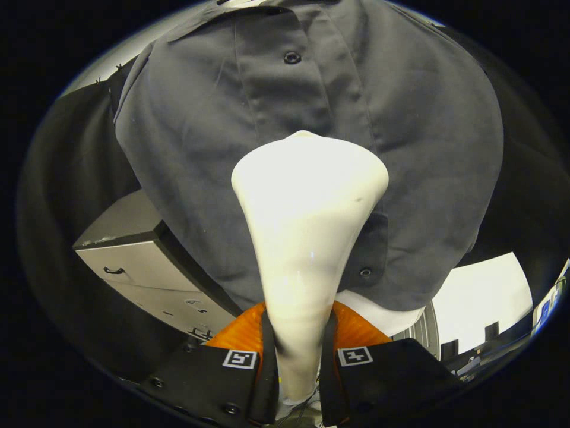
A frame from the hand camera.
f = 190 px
> Range to the spot at pixel (426, 283)? Tell me briefly.
Somewhere near 0.20 m.
> I need to know which is nearer the camera, the spot at pixel (260, 338) or the spot at pixel (395, 145). Answer in a sentence.
That would be the spot at pixel (260, 338).
> Is the spot at pixel (198, 88) less than 0.06 m out from the lens? True or false?
false
> distance camera the spot at pixel (288, 93)
Answer in a sentence.
It's about 0.14 m away.
> please estimate depth for the spot at pixel (332, 183)
Tell me briefly.
0.10 m, roughly.
